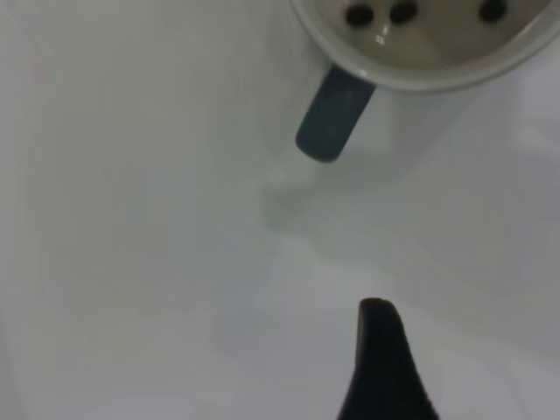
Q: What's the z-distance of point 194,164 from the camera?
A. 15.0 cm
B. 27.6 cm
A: B.
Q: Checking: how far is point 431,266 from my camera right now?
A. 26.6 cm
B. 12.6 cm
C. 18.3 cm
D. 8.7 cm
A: A.
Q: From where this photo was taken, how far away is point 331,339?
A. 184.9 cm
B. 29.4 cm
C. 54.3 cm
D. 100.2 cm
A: B.
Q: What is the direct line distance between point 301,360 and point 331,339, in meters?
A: 0.023 m
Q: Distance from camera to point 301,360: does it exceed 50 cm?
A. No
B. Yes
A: A.
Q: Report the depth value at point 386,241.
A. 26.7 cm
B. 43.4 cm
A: A.
